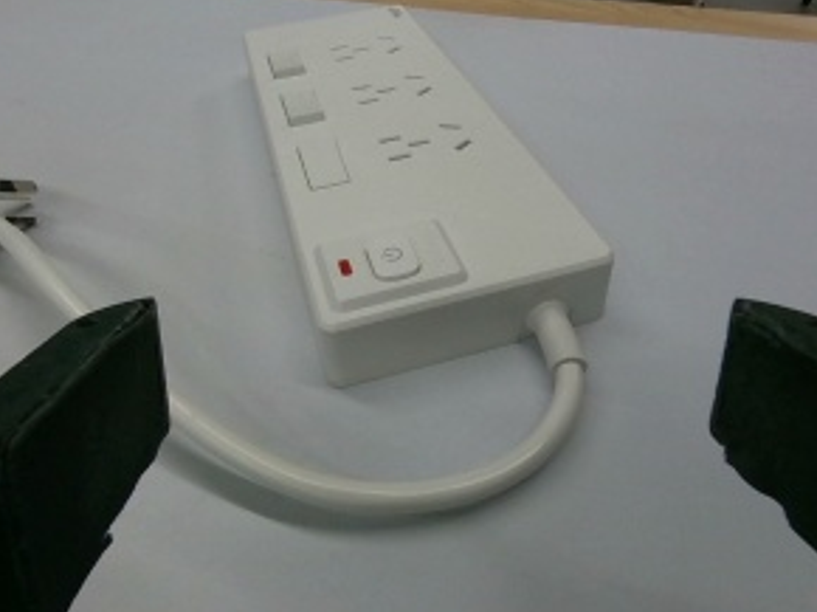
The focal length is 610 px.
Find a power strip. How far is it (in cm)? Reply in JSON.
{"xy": [443, 238], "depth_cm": 17.9}
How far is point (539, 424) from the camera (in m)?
0.152
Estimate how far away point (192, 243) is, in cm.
22.7
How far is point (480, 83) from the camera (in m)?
0.302
